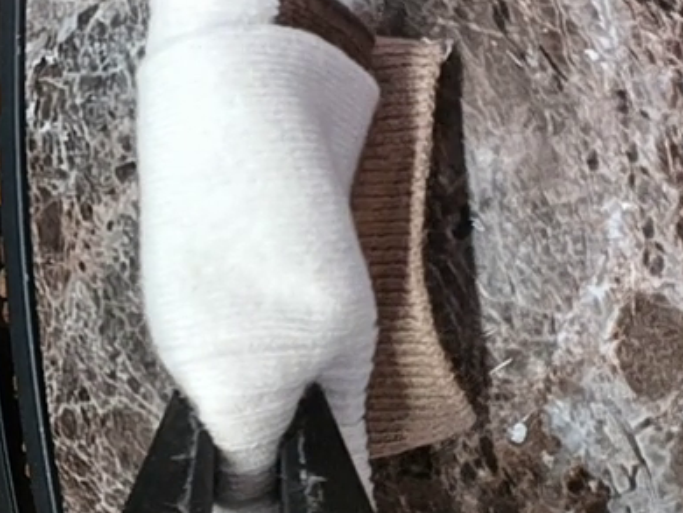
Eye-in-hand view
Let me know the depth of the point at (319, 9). 7.2 centimetres
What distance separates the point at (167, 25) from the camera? 6.9 centimetres
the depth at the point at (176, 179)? 7.0 centimetres
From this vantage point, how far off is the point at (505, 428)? 9.4 centimetres
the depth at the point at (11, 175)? 12.8 centimetres
